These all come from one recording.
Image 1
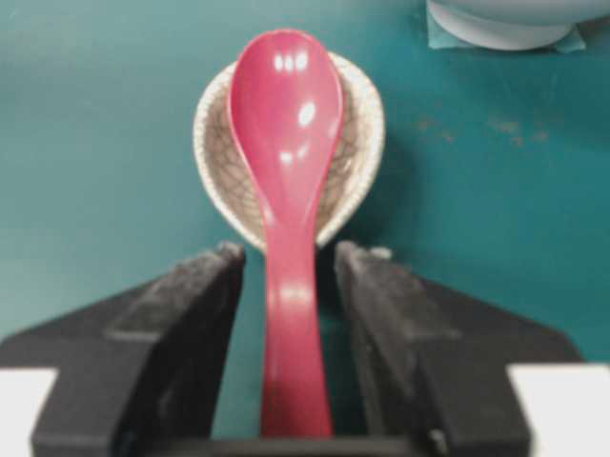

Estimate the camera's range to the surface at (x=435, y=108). About 9.8 in.
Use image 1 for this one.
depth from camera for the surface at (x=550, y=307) About 7.7 in.
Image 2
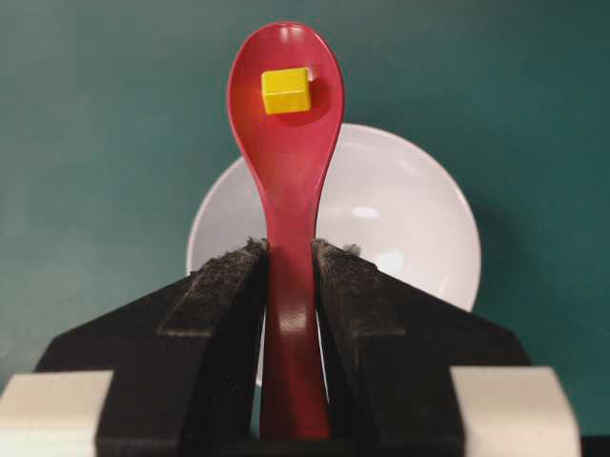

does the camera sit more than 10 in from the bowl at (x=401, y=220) Yes.
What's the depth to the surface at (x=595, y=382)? About 13.8 in.
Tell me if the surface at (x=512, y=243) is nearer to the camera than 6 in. No.
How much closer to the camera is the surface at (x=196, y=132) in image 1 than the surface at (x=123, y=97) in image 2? 9.9 in.
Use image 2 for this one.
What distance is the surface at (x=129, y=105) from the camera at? About 17.9 in.
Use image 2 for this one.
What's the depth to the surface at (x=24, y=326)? About 15.8 in.
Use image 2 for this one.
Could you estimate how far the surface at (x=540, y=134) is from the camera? About 16.1 in.
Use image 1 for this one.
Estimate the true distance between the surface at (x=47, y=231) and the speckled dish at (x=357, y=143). About 4.4 in.
